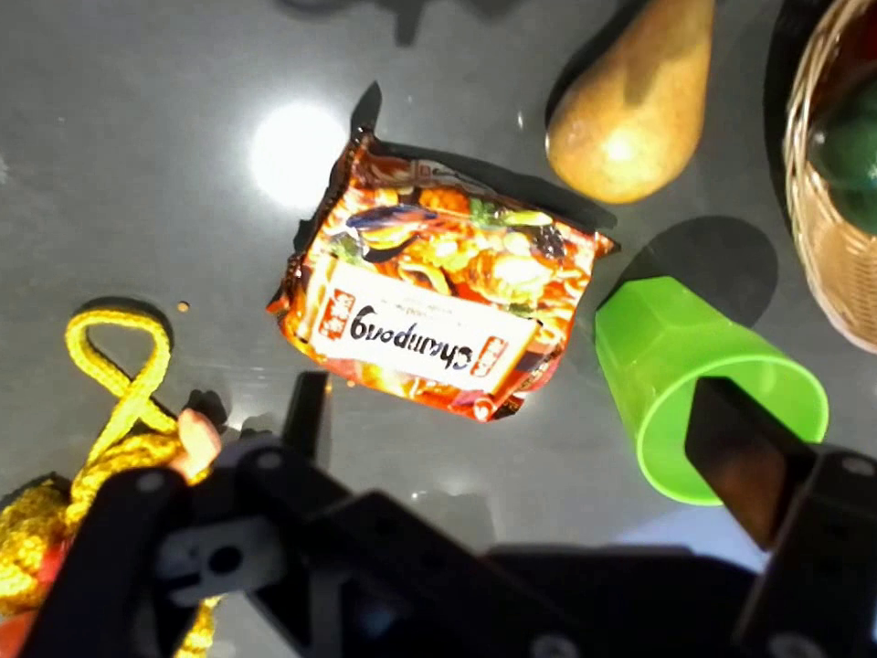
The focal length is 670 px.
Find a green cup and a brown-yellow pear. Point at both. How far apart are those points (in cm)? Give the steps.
Green cup: pixel (670, 341), depth ≈ 32.6 cm
Brown-yellow pear: pixel (630, 111), depth ≈ 29.7 cm
Gap across the image ≈ 10.7 cm
Depth gap = 32.6 - 29.7 = 2.9 cm
Distance = √(gap across the image² + depth gap²) = √(10.7² + 2.9²) = 11.1 cm
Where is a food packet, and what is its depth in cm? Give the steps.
Location: (439, 275)
Opposite edges: (313, 234), (564, 347)
Size in pixels = √((564 - 313)² + (347 - 234)²) = 275 px
Physical size ≈ 15.5 cm
Depth = focal length · physical size / size in pixels = 670 · 15.5 / 275 = 37.8 cm
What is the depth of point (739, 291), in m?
0.406
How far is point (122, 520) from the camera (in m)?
0.097
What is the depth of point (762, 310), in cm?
41.3
